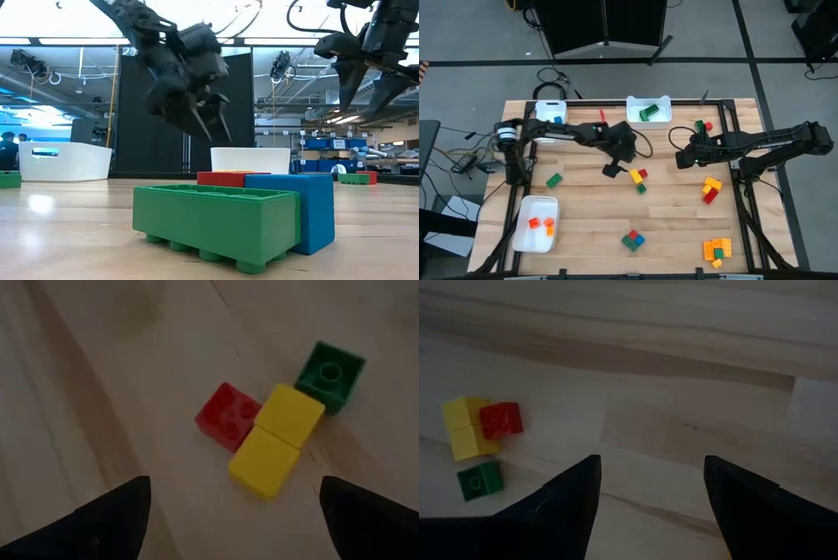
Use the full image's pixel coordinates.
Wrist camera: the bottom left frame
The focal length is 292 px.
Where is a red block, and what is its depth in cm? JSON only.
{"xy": [227, 414], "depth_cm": 18.1}
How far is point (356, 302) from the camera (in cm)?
21.5
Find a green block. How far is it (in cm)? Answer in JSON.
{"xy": [331, 374], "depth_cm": 18.1}
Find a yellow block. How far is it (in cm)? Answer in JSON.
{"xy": [276, 442], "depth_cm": 16.2}
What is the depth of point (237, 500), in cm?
18.5
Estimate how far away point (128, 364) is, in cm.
22.4
